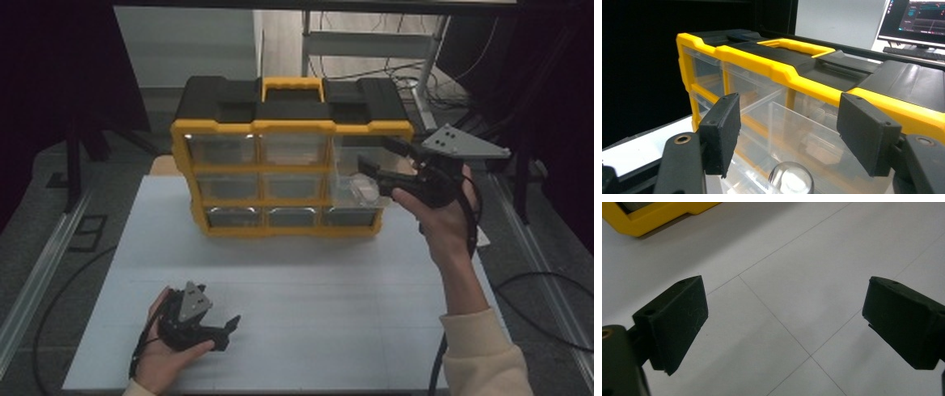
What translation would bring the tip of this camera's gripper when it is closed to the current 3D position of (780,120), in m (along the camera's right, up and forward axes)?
(-0.002, -0.017, 0.062)

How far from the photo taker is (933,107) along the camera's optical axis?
0.125 m

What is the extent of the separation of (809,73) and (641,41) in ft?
3.651

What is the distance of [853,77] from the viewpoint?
0.634 ft

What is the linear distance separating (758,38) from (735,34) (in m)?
0.050

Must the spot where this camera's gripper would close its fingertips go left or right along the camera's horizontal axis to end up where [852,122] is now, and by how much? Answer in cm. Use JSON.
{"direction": "right", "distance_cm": 3.1}

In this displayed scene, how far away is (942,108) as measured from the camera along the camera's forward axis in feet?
0.411

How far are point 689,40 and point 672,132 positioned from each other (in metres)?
0.359

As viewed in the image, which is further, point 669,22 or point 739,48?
point 669,22

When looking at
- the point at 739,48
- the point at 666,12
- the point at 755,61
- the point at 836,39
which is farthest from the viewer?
the point at 836,39

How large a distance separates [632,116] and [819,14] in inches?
63.12

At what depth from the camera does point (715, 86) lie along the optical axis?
31.8 cm

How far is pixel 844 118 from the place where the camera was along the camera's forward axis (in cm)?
9.6

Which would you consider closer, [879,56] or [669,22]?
[879,56]

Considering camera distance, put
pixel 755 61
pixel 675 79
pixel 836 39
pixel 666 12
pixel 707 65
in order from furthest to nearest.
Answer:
1. pixel 836 39
2. pixel 675 79
3. pixel 666 12
4. pixel 707 65
5. pixel 755 61

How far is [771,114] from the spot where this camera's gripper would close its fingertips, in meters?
0.067

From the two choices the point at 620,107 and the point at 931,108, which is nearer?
the point at 931,108

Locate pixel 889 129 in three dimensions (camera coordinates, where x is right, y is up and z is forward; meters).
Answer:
(0.045, -0.013, 0.068)

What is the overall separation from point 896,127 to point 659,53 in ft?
4.090

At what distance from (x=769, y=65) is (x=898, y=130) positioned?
0.146 metres

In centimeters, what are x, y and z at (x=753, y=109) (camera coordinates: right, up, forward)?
(-1.9, -1.2, 16.2)

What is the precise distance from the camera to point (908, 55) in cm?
125.6

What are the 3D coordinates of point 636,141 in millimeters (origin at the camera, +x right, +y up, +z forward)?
(-390, -129, 497)

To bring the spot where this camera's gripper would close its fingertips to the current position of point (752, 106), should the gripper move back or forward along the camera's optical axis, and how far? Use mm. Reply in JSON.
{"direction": "forward", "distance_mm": 45}

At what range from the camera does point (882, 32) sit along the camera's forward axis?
1.367 metres

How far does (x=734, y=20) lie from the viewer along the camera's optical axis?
1327 millimetres

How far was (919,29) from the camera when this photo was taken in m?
1.244
